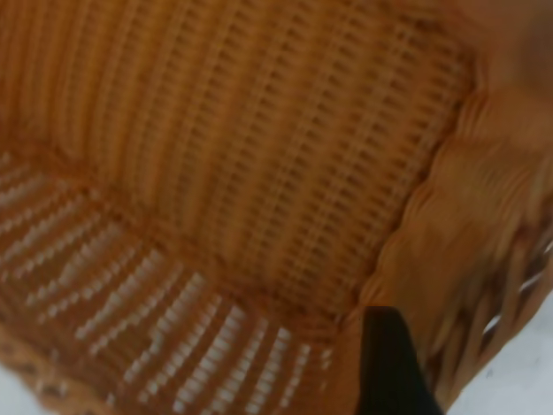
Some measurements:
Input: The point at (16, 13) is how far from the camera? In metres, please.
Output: 0.258m, roughly.
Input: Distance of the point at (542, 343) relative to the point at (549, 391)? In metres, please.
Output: It's about 0.019m.
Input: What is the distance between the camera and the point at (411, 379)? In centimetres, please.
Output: Roughly 9.4cm from the viewpoint.
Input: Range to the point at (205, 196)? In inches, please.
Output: Maybe 9.5in.
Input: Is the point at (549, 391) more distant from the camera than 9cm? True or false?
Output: true
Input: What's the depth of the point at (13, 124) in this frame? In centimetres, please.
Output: Around 27.0cm.
